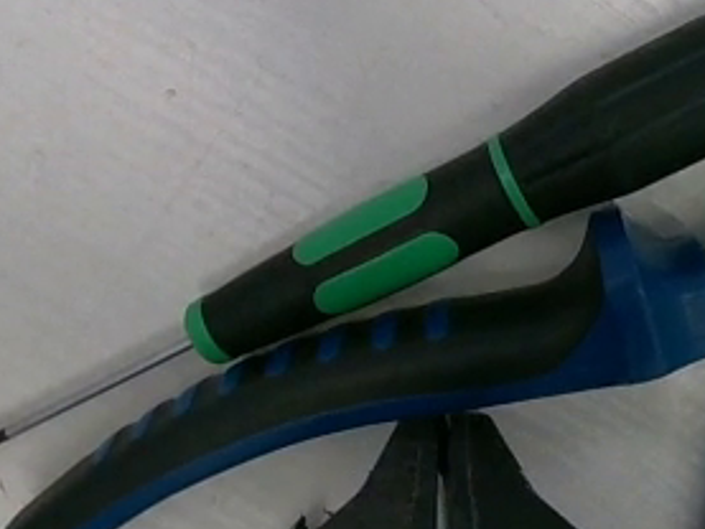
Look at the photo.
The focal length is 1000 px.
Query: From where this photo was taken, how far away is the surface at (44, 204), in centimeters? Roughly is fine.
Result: About 14 cm from the camera.
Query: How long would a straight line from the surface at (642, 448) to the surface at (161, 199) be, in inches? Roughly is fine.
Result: Around 3 in, point to point.
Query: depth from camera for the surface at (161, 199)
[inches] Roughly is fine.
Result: Somewhere near 6 in.
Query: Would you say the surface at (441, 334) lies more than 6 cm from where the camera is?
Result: Yes.
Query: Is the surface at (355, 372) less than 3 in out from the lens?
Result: No.
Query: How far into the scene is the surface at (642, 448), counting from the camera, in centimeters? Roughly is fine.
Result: Around 15 cm.
